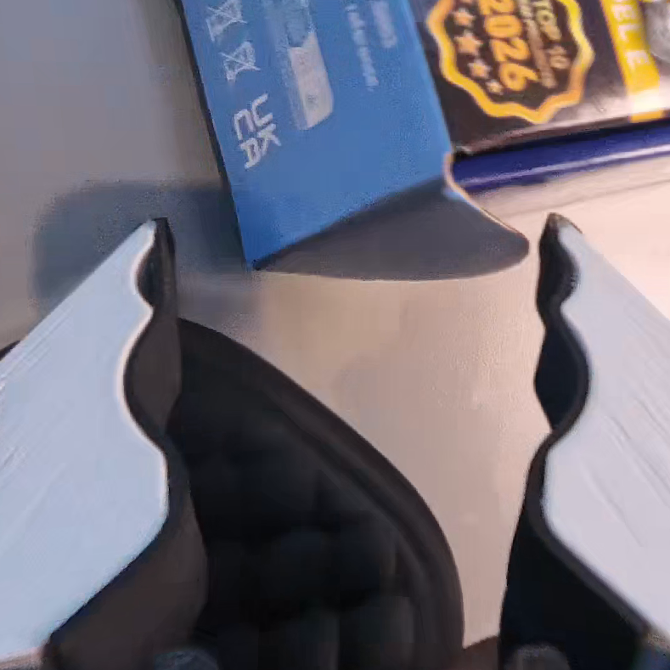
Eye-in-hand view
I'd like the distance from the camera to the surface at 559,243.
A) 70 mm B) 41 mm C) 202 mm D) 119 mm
D
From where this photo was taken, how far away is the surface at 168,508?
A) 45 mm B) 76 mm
B
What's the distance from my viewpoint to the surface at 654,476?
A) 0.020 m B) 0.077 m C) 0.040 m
B
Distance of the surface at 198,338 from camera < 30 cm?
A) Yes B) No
A
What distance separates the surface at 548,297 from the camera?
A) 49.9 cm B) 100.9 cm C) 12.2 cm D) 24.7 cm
C
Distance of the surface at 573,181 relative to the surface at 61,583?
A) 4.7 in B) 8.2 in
A
